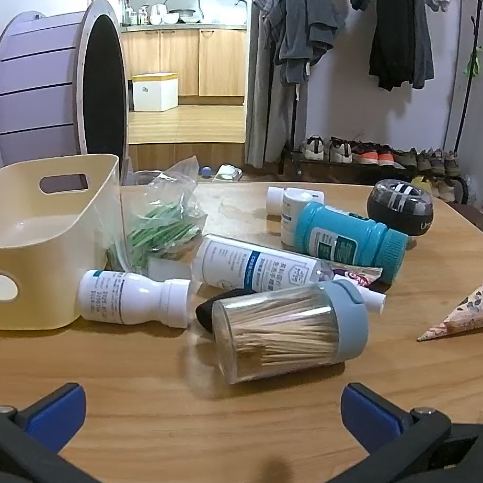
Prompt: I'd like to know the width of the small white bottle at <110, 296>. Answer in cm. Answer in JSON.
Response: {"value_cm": 3.2}

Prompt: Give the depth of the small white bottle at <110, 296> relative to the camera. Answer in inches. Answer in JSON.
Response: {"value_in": 9.4}

